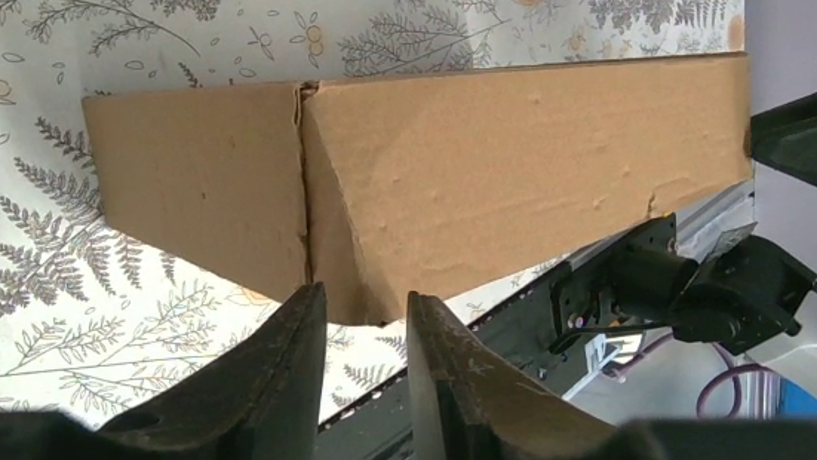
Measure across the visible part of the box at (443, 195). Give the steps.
Actual size: about 30.4 cm
Edge pixels: (106, 217), (747, 176)
Size in the image = sqrt((747 - 106)^2 + (217 - 176)^2) = 642 px
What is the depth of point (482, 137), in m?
0.18
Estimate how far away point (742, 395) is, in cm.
80.0
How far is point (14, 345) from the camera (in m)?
0.29
